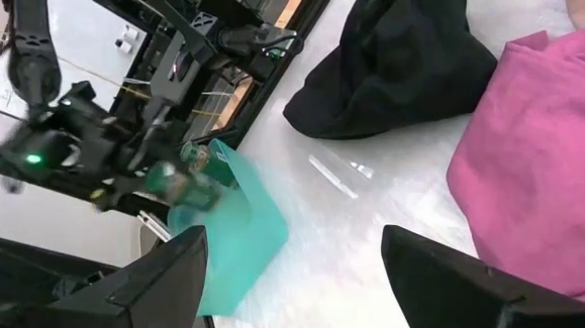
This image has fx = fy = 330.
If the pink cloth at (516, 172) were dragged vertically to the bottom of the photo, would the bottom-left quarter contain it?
No
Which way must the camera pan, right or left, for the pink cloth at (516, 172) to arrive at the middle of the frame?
Right
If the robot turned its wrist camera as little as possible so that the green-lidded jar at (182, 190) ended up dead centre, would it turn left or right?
Left
